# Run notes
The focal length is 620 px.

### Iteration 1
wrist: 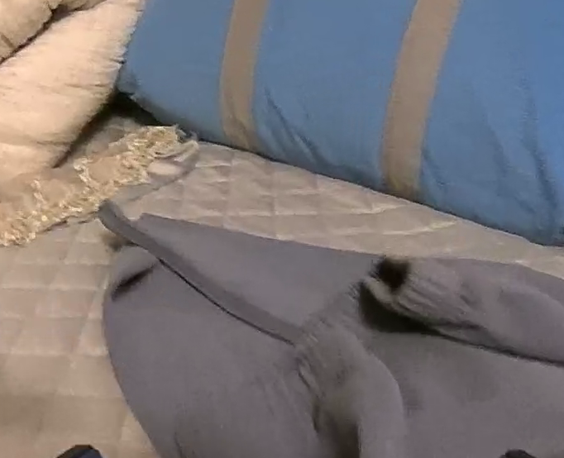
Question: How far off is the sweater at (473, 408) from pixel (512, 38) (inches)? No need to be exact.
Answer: Best guess: 14 inches.


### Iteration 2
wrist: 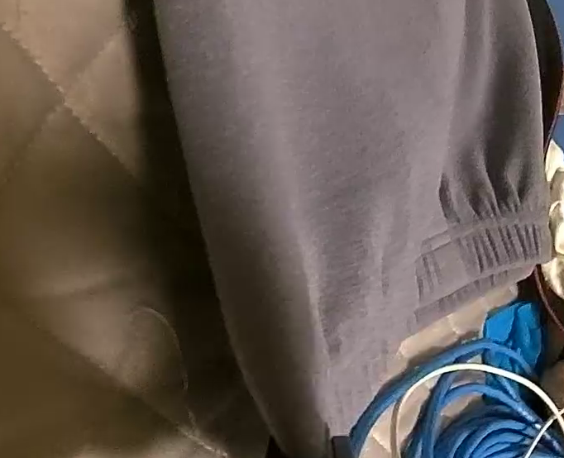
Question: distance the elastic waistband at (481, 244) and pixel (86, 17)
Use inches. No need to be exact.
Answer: About 9 inches apart.

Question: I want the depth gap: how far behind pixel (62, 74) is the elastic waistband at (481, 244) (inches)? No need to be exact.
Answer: Around 7 inches, I think.


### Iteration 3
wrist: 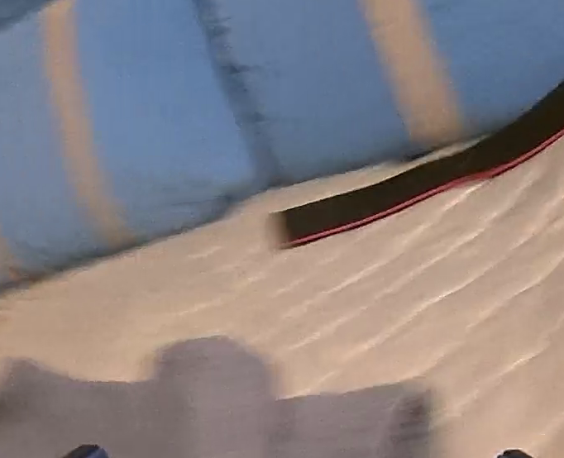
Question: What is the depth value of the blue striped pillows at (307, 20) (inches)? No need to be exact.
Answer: Its depth is about 21 inches.

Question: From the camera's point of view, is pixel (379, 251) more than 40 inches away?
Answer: no

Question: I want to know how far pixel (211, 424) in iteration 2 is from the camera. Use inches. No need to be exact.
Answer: Roughly 6 inches.

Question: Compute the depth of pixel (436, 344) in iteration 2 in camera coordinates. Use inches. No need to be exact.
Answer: Around 13 inches.

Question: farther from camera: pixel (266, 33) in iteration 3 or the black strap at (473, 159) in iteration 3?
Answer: I think pixel (266, 33) in iteration 3.

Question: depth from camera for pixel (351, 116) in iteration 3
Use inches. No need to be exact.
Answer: Maybe 21 inches.

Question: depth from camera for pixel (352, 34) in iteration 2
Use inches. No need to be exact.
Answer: Pixel (352, 34) in iteration 2 sits about 8 inches away.

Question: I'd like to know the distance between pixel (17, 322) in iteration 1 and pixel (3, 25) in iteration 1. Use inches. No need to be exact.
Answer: About 15 inches.

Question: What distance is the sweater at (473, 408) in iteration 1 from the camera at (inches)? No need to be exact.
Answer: 10 inches, roughly.

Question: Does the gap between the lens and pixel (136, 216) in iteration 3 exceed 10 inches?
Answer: yes

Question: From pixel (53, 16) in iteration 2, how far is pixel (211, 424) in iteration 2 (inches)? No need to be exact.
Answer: Roughly 4 inches.

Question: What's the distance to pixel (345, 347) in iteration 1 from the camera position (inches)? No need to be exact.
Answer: 10 inches, roughly.

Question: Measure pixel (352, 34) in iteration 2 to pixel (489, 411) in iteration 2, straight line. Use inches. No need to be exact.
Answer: I get 11 inches.

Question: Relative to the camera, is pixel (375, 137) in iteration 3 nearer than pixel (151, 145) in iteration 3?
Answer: yes

